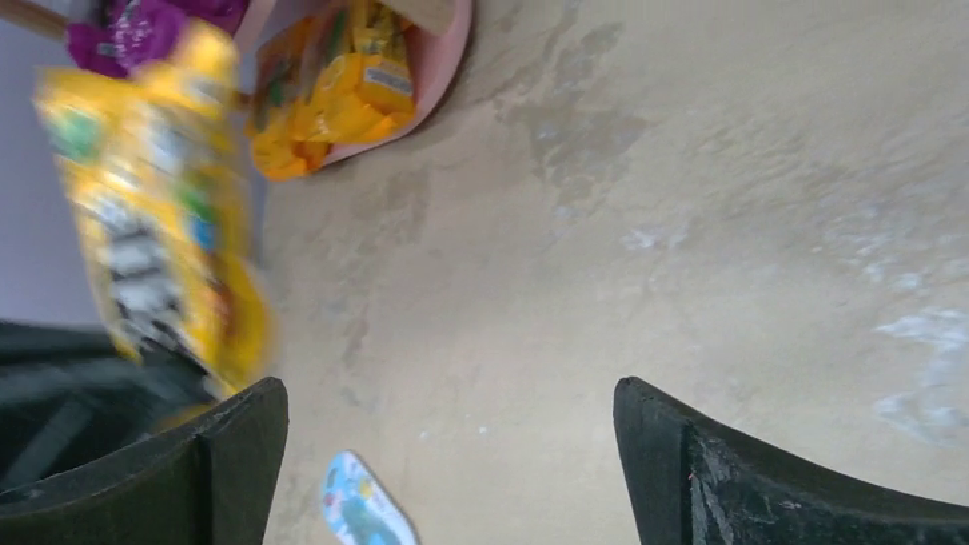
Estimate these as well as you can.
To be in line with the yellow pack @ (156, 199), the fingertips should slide three inches to the left.
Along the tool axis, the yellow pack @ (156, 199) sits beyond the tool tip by two inches.
